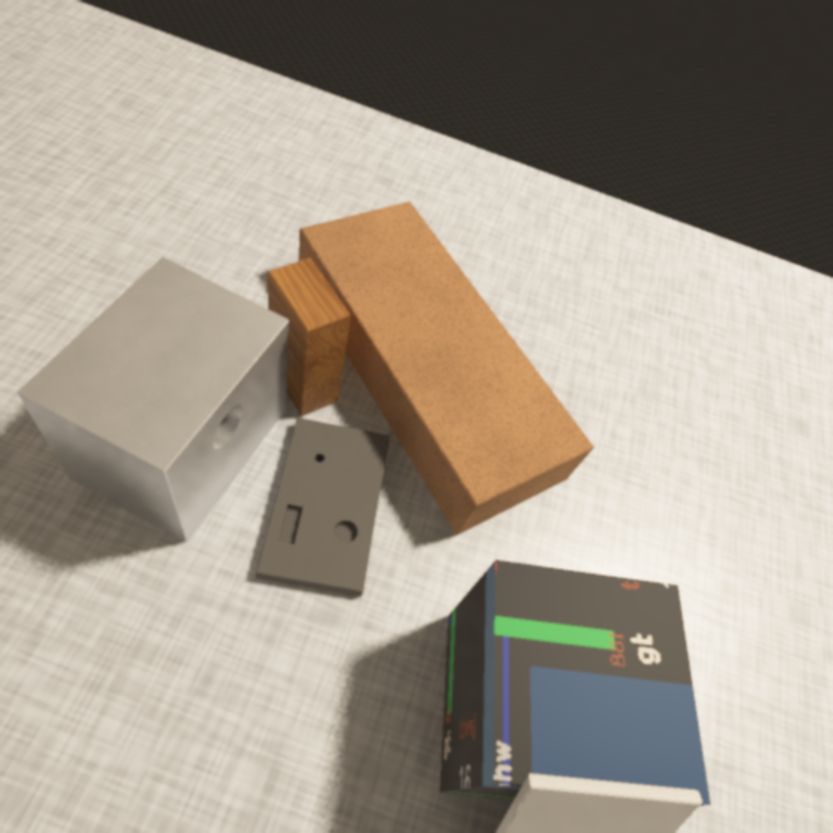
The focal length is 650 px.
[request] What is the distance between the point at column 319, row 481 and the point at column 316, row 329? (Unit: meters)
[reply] approx. 0.08m
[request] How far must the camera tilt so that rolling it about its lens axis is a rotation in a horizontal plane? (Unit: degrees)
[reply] approx. 33 degrees
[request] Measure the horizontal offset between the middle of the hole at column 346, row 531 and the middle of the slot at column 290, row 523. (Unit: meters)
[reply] approx. 0.03m
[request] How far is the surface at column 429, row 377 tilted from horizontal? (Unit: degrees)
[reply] approx. 0 degrees
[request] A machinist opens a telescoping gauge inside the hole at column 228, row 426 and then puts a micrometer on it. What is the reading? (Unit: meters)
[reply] approx. 0.02m
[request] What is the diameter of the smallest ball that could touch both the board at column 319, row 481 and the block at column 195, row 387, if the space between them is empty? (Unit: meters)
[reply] approx. 0.01m
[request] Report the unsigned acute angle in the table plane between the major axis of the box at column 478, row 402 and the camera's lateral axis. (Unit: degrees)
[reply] approx. 60 degrees
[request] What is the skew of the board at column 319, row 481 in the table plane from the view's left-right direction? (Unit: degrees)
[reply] approx. 83 degrees
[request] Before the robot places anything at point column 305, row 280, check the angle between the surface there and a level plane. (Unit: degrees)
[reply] approx. 0 degrees
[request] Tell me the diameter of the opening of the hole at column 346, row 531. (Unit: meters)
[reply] approx. 0.01m
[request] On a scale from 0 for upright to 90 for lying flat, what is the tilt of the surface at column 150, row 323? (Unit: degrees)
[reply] approx. 90 degrees
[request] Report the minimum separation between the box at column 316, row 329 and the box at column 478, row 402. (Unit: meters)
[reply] approx. 0.02m
